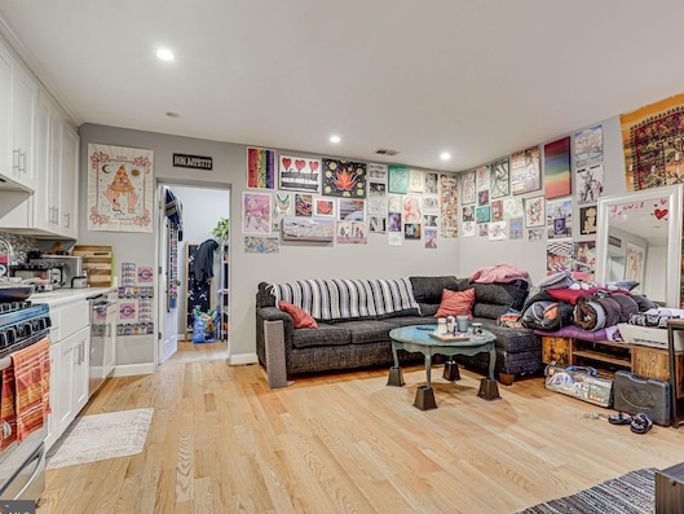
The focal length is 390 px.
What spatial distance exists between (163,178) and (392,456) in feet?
11.8

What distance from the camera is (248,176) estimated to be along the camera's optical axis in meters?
4.59

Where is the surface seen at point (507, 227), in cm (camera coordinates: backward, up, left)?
(-484, 37, -209)

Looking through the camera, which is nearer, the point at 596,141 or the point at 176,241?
the point at 596,141

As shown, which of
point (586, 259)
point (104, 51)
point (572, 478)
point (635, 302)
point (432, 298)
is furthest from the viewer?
point (432, 298)

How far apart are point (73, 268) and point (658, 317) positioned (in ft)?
16.7

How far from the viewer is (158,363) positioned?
4.43m

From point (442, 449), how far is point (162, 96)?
3.40 meters

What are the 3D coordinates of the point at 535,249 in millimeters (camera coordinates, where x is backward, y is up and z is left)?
(-4466, 91, -2262)

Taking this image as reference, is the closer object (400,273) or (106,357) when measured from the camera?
(106,357)

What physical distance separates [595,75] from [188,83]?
308cm

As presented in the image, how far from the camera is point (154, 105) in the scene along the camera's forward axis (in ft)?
11.6

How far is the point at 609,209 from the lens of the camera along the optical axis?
3656 millimetres

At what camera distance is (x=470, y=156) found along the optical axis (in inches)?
193

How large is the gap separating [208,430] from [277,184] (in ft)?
9.37

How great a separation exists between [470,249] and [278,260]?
269cm

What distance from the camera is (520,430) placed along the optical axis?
2.58 metres

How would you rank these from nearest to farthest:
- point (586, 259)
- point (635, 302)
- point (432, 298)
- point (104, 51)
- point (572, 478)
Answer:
point (572, 478) < point (104, 51) < point (635, 302) < point (586, 259) < point (432, 298)

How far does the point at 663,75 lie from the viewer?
2.79 metres

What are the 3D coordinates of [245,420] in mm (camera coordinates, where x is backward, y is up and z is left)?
(-2875, -1173, 692)

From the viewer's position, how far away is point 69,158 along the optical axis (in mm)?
3746

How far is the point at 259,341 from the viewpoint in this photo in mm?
4352

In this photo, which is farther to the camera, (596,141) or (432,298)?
(432,298)
